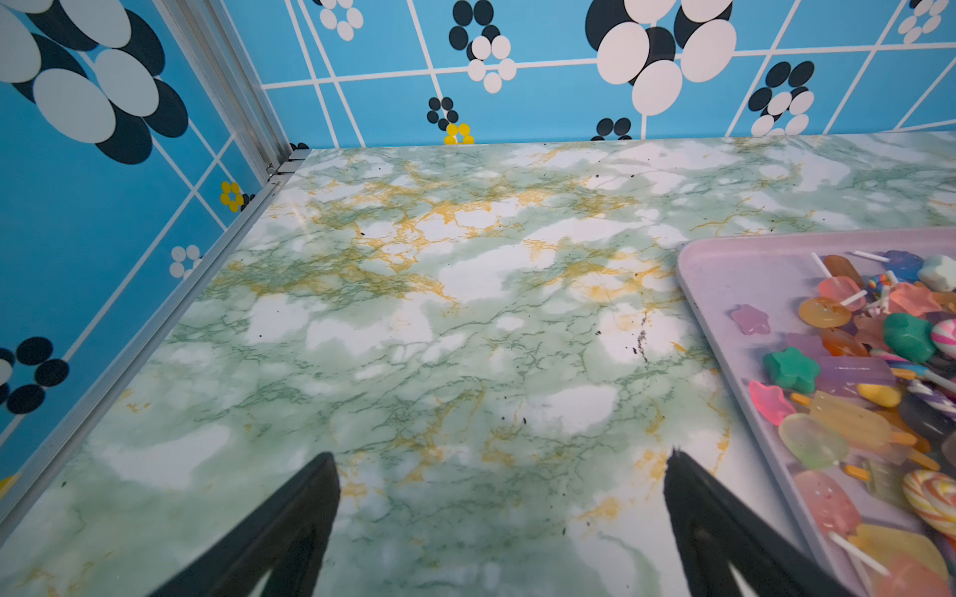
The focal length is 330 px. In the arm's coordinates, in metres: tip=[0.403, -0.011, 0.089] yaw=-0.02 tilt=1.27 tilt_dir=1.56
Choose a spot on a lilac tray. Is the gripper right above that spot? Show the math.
Lilac tray: at (735, 270)
Going straight down, the gripper lands at: (499, 534)
Error right in the image ≈ 0.175 m
Error up in the image ≈ 0.149 m
Image right, in the arm's axes = (cos(yaw), sin(yaw)) = (cos(-0.02), sin(-0.02)) = (1.000, -0.020)
Image up, in the arm's axes = (-sin(yaw), cos(yaw)) = (0.020, 1.000)
Move = error right × image right + error up × image up = 0.175 × (1.000, -0.020) + 0.149 × (0.020, 1.000) = (0.178, 0.145) m
New position = tip + move = (0.403, -0.011) + (0.178, 0.145) = (0.581, 0.134) m
Distance to move = √(0.178² + 0.145²) = 0.230 m
Lined up (within 0.02 m)? 0.230 ≥ 0.02, so no
